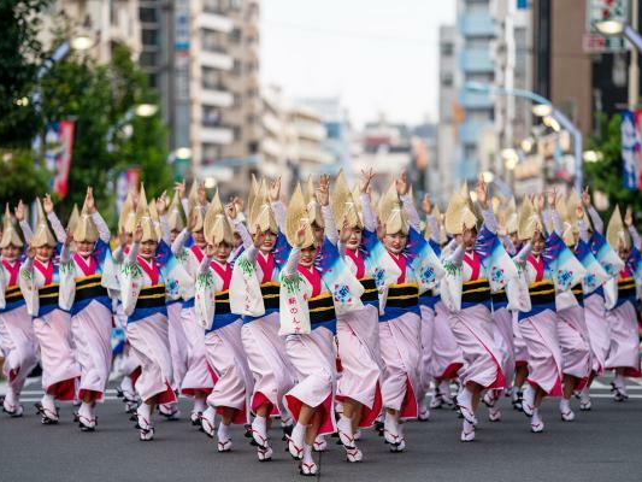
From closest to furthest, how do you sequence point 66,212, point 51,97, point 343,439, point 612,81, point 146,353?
1. point 343,439
2. point 146,353
3. point 51,97
4. point 66,212
5. point 612,81

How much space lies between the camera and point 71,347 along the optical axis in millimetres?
17742

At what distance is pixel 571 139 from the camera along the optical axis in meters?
69.8

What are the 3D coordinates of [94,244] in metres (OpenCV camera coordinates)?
(-2.23, 0.03, 17.35)

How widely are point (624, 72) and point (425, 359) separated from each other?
176ft

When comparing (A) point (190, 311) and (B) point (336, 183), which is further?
(A) point (190, 311)

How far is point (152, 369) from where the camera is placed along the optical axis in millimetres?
16292

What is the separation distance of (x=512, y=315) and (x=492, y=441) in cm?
338

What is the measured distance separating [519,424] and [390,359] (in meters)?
2.82

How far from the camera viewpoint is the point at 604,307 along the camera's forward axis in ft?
64.8

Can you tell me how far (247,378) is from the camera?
15045 mm

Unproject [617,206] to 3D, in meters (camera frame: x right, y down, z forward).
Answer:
(3.37, -0.39, 20.03)

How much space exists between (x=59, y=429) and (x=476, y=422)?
3.98 m

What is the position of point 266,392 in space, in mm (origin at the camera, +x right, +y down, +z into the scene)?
(-430, 1198, 13967)

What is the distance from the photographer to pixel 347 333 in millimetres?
14016

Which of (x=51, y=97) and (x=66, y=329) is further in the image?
(x=51, y=97)

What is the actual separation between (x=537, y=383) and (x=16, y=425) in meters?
5.04

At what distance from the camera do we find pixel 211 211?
50.4ft

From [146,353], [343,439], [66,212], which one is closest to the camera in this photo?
[343,439]

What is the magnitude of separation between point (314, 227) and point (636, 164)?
22.4 metres

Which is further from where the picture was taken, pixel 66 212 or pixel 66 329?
pixel 66 212

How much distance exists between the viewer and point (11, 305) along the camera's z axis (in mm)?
18631

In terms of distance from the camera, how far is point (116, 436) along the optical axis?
16.1 meters
